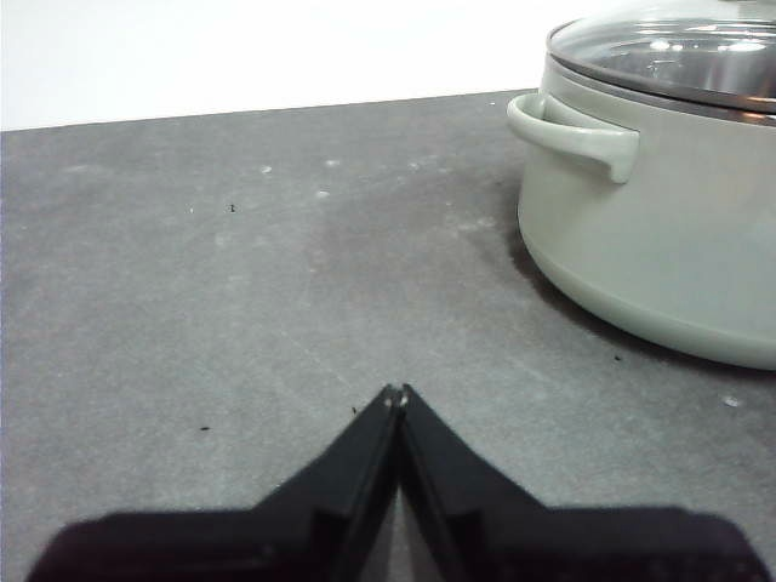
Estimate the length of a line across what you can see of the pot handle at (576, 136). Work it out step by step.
Physical size ~ 6.5 cm
Opposite edges: (508, 108), (634, 160)
Size in the image = sqrt((634 - 508)**2 + (160 - 108)**2) = 136 px
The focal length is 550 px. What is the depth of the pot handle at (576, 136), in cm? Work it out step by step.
Distance from the camera = focal length * physical size / size in the image = 550 * 6.5 / 136 = 26.3 cm
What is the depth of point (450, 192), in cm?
48.5
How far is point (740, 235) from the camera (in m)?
0.234
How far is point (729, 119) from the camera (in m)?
0.218
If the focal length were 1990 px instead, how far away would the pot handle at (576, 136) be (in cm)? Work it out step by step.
Distance from the camera = focal length * physical size / size in the image = 1990 * 6.5 / 136 = 95.1 cm
